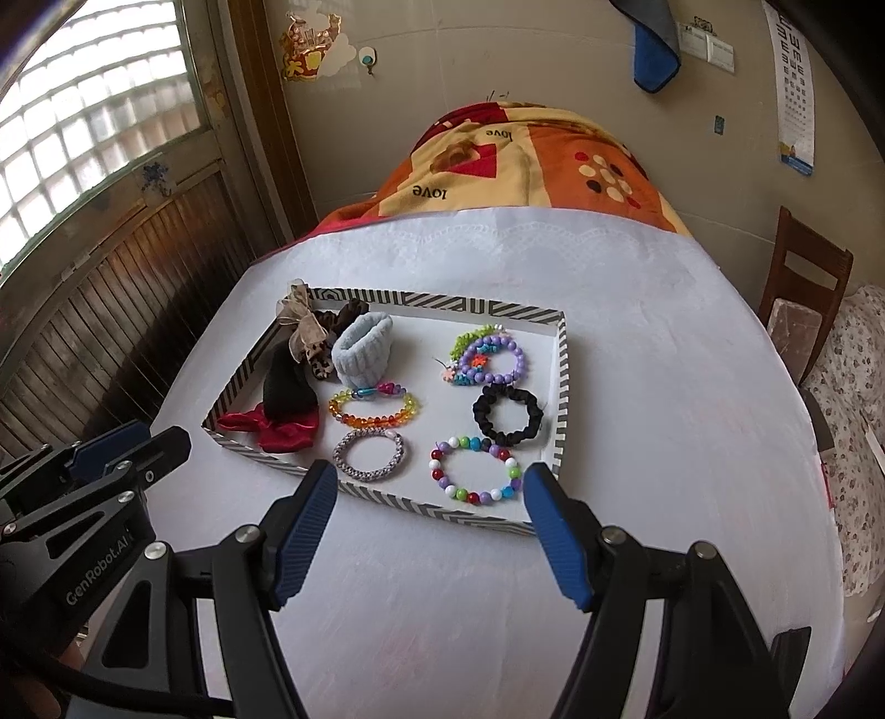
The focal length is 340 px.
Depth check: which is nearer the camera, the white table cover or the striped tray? the white table cover
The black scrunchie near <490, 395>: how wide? ~6.3cm
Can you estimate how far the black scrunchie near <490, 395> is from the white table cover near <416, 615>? ~19.9cm
